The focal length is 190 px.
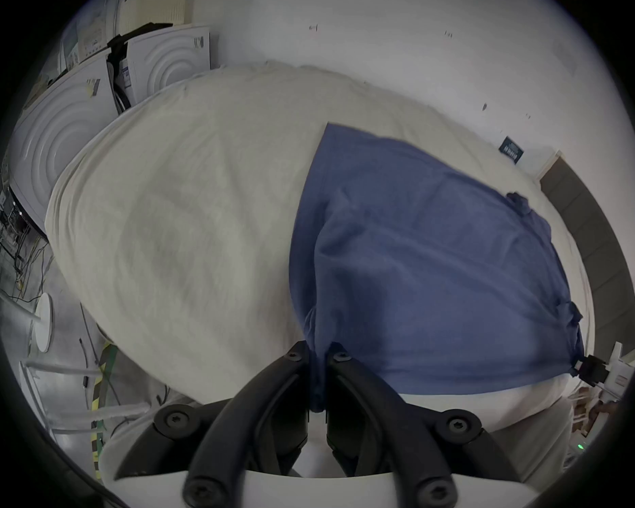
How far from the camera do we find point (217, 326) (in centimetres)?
11.4

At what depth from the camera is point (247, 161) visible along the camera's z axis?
0.20 metres

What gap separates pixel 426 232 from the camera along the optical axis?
18.6cm

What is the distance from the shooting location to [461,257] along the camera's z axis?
0.579 ft

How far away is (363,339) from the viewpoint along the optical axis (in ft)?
0.43

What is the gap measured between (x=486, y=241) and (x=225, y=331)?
31.7 cm

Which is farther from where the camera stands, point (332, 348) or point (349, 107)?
point (349, 107)

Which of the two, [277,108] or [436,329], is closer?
[436,329]

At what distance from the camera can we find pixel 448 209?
8.39 inches

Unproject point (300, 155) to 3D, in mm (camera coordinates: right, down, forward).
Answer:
(-21, -119, 215)

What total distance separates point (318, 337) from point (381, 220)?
0.12 m

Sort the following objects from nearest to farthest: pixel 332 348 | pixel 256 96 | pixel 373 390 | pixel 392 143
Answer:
pixel 373 390 → pixel 332 348 → pixel 392 143 → pixel 256 96

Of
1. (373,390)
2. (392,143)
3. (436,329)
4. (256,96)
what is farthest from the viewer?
(256,96)

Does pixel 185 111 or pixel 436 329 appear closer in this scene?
pixel 436 329

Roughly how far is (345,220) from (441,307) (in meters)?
0.12

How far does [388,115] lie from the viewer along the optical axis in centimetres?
34.6

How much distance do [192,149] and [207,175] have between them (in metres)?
0.07

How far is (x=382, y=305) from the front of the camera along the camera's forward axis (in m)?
0.14

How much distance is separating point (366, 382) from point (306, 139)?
27.1cm

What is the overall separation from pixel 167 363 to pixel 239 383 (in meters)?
0.06

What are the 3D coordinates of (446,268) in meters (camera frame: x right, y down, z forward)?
(0.130, 0.014, 0.168)

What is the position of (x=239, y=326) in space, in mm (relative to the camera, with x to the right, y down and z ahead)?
(-52, 48, 117)

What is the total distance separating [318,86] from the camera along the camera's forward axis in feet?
1.32
